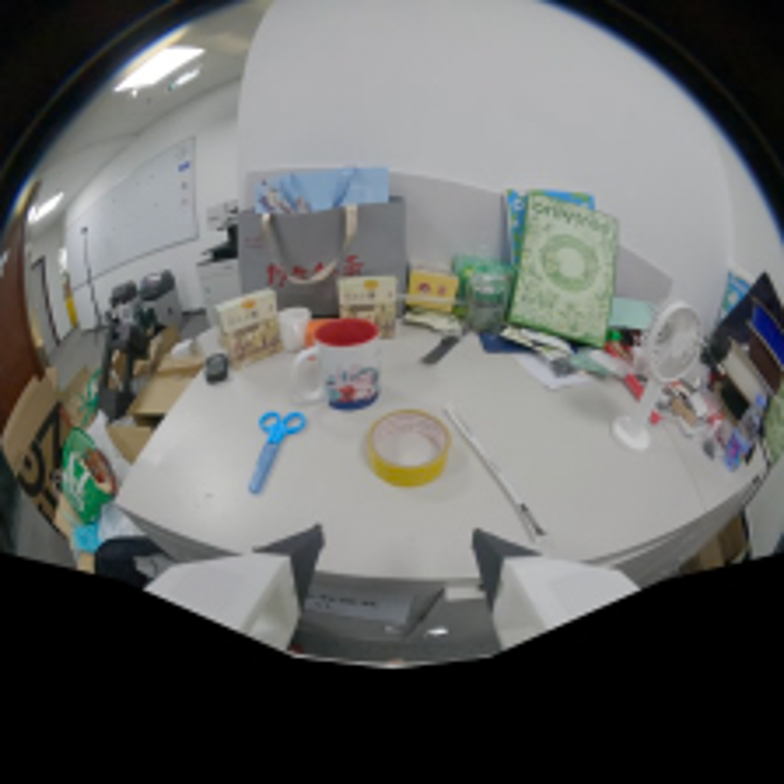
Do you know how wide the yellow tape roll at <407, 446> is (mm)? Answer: 85 mm
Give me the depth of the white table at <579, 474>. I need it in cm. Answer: 30.1 cm
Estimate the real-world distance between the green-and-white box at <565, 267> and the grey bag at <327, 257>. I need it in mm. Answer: 447 mm
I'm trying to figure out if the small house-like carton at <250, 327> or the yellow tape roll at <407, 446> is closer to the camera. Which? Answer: the yellow tape roll
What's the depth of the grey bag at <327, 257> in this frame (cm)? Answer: 49.0 cm
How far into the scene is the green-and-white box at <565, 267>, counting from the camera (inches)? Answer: 19.0 in
